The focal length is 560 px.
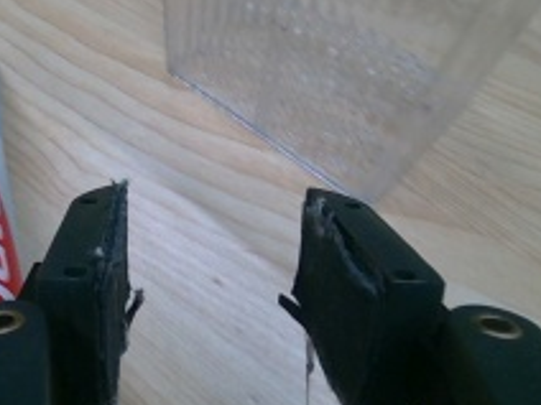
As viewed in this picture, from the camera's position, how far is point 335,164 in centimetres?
19.6

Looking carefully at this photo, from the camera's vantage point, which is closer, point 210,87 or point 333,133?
point 333,133

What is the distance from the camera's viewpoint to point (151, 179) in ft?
0.632

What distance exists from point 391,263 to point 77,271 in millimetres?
44

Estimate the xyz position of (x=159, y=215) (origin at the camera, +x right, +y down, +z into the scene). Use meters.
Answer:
(-0.038, 0.004, 0.185)

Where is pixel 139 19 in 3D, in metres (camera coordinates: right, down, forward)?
(-0.058, -0.081, 0.239)

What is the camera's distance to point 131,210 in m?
0.184

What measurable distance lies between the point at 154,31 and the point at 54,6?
0.156 feet

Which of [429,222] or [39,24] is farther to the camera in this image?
[39,24]

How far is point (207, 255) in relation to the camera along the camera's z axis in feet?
0.590

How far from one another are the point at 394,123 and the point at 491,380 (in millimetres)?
112

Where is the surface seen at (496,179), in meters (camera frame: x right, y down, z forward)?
(0.080, -0.008, 0.219)

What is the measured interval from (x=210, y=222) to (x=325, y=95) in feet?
0.180

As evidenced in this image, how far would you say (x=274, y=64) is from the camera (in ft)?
0.592

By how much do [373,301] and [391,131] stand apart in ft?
0.333

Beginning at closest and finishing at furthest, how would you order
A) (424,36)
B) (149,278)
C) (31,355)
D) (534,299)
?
1. (31,355)
2. (424,36)
3. (149,278)
4. (534,299)

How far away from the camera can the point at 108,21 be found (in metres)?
0.235

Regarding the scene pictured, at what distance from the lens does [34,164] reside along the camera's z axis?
18.7cm

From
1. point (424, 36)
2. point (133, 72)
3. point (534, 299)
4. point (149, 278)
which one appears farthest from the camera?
point (133, 72)

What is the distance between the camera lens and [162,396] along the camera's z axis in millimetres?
152

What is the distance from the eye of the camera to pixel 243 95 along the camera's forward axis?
0.661 ft

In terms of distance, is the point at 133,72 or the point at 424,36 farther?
the point at 133,72

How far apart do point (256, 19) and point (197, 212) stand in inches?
2.55
